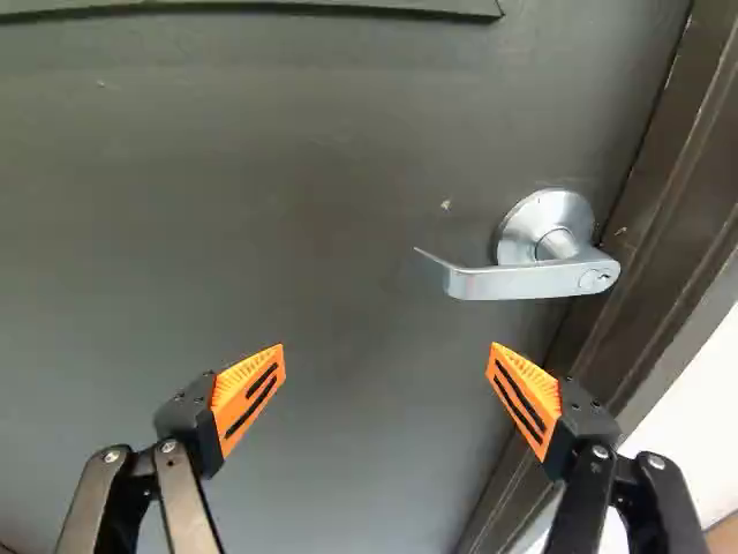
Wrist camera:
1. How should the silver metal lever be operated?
Grip the lever securely and turn it gently, without forcing it if it resists.
2. Distance from camera to point (x=294, y=272) minus distance to point (x=212, y=525): what is it? In cm, please.
Estimated 15.6cm.
3. Is point (x=457, y=222) more in the foreground than point (x=69, y=421)? Reply YES or NO.
YES.
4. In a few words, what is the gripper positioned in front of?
A dark grey door
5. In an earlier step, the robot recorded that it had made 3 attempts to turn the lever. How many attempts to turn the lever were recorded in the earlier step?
The robot recorded 3 attempts to turn the lever.
6. distance from camera to point (x=378, y=87)? In cm, please.
It's roughly 17.9cm from the lens.
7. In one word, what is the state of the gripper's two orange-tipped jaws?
Open
8. Depth estimate for the handle at (x=513, y=282), please. In cm, please.
Roughly 18.8cm.
